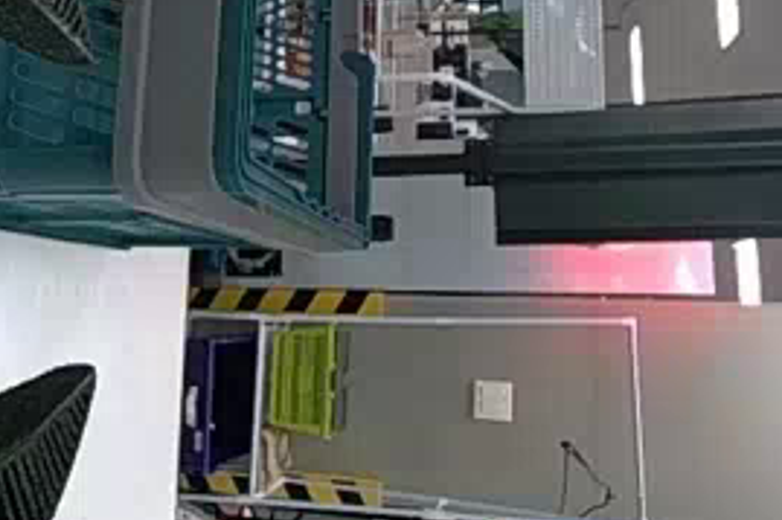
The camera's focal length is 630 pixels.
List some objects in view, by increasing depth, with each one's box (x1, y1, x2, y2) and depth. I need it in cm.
green plastic crate: [267, 325, 340, 439], 191.4 cm
dark blue plastic crate: [180, 337, 259, 476], 199.8 cm

